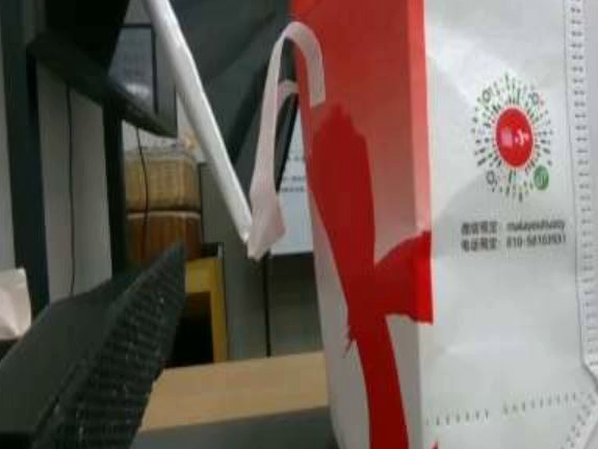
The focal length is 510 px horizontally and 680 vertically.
The surface at column 446, row 259 lies at a distance from the surface at column 472, row 9 of about 3 inches.
The Euclidean distance from the surface at column 254, row 101 to the surface at column 423, row 415 measures 38 inches.
Relative to the camera, the surface at column 35, row 153 sits at a depth of 38 inches.
The surface at column 446, row 259 lies at roughly 9 inches from the camera.
